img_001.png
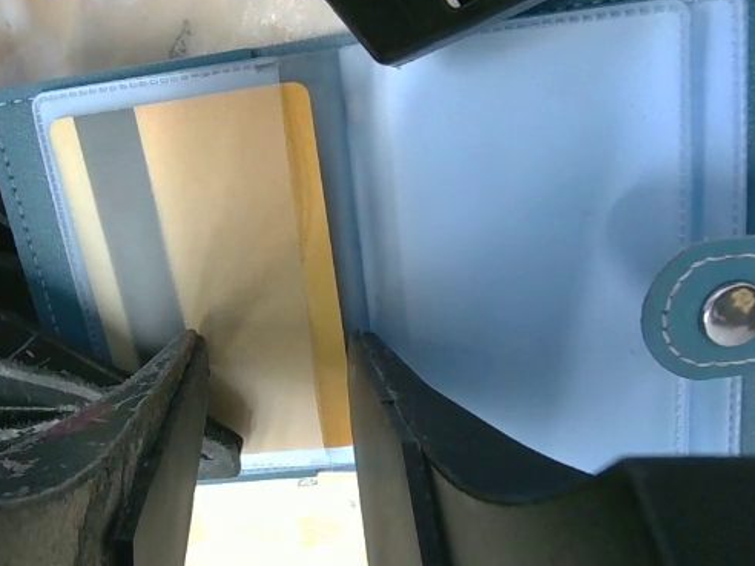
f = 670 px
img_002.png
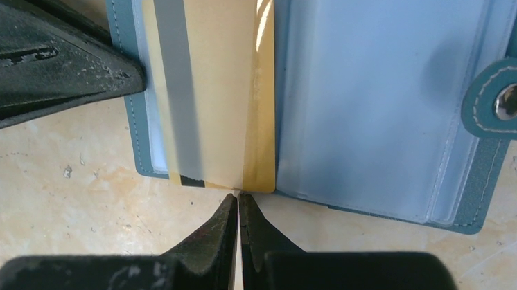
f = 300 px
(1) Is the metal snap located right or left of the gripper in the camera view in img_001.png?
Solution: Right.
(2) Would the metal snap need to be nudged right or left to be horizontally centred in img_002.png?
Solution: Left.
